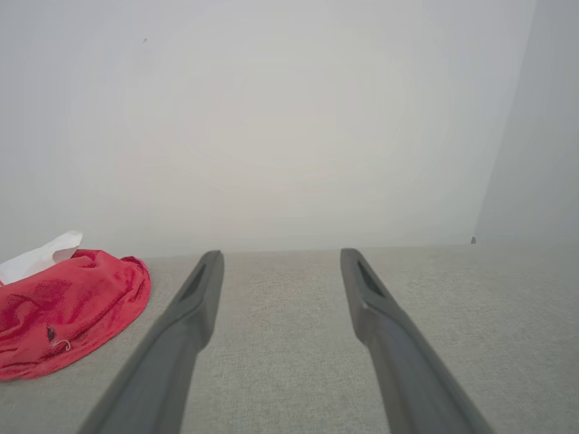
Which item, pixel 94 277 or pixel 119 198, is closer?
pixel 94 277

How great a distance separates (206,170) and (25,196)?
0.35 metres

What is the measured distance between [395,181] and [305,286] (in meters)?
0.35

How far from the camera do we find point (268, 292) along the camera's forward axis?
368 millimetres

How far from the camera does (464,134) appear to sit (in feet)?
1.95

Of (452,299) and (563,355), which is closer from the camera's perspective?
(563,355)

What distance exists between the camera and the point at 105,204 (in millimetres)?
569

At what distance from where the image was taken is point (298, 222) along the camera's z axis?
63.4cm

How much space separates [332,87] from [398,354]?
0.54 meters

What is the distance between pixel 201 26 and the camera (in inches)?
18.34

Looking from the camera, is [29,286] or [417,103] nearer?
[29,286]

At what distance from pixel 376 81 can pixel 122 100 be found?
45.2 centimetres

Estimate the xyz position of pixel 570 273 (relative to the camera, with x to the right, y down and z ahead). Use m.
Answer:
(0.394, 0.079, 0.404)

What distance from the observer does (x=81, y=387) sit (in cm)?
25.7

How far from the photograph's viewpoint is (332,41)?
494 mm

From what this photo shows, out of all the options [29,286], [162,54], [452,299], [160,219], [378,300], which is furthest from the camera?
[160,219]

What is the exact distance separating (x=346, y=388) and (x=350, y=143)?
43.7 centimetres

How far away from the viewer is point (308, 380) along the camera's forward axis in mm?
262

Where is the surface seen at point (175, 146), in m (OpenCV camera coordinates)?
(-0.209, -0.130, 0.540)

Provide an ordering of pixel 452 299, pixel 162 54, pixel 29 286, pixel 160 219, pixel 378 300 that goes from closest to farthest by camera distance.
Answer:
pixel 378 300, pixel 29 286, pixel 452 299, pixel 162 54, pixel 160 219

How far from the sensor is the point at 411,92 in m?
0.55

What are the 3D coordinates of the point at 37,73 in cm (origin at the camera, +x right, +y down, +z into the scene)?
(-41.8, -23.9, 46.3)

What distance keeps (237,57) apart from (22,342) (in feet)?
1.56
